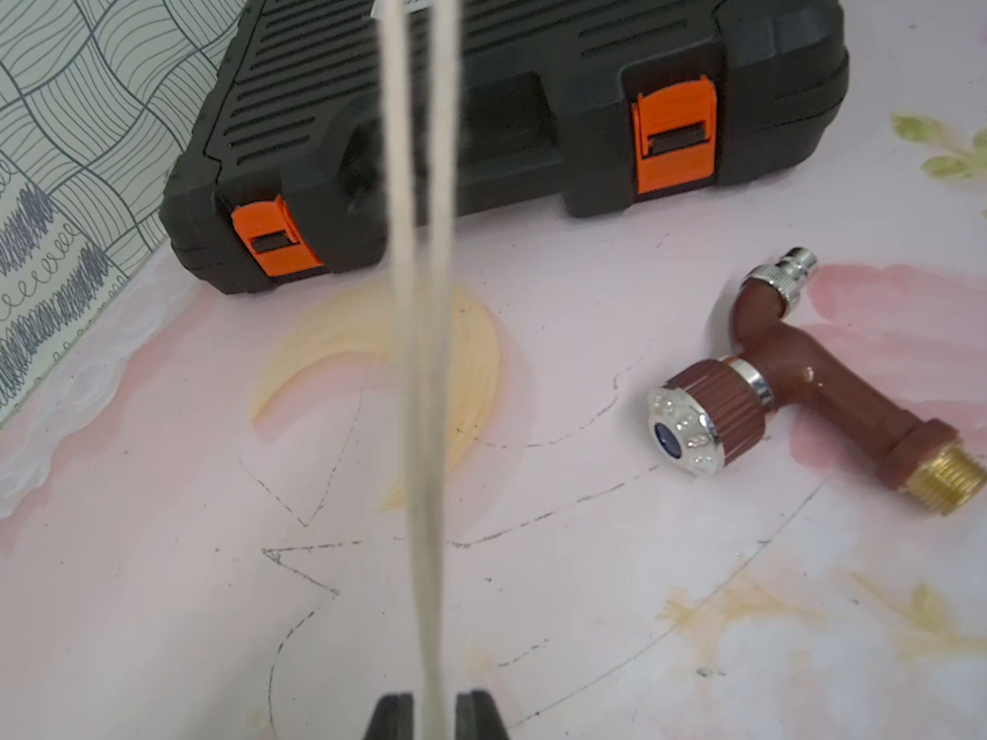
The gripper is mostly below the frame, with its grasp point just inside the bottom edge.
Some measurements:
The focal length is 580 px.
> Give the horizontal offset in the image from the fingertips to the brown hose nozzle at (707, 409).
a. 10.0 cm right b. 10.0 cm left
a
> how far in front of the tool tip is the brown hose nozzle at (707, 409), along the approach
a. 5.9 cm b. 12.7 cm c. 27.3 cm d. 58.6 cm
b
